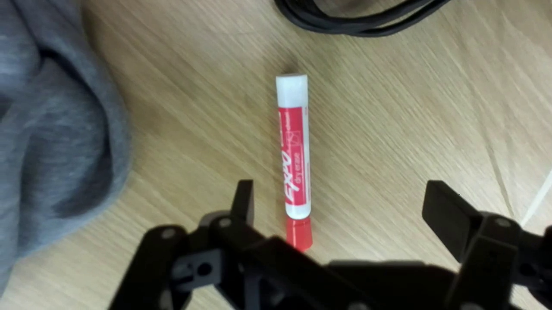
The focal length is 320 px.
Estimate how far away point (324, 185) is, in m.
0.218
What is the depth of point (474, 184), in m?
0.233
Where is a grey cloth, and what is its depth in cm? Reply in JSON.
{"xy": [64, 130], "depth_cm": 13.8}
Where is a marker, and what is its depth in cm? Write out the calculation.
Position in the image: (292, 84)
Edges: (282, 163), (309, 162)
Span in the image = √((309 - 282)² + (163 - 162)²) = 27 px
Actual span ≈ 1.6 cm
Distance from the camera = focal length × actual span / span in the image = 320 × 1.6 / 27 = 19.0 cm
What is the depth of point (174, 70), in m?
0.182
